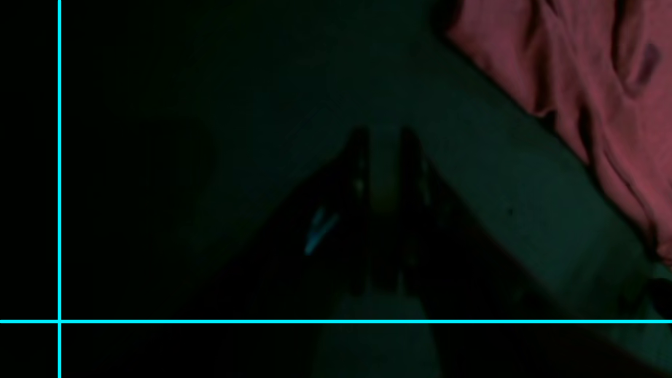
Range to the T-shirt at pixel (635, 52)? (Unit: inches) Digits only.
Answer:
11.5
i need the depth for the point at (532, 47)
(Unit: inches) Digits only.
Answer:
9.5
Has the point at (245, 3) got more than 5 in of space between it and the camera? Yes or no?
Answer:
yes
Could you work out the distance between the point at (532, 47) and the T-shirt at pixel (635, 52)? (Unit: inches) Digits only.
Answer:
5.0
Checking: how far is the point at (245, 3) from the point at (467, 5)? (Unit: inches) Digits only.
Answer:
4.7
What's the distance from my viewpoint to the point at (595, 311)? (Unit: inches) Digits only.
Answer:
15.1
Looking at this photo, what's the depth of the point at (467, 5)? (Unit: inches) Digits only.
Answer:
8.1
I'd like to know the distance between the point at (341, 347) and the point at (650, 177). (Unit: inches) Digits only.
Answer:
14.3
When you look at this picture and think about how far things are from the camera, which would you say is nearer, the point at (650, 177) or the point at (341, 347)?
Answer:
point at (341, 347)
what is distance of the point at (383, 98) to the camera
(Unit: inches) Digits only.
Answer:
7.8
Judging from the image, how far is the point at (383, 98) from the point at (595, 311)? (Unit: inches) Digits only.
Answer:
13.8
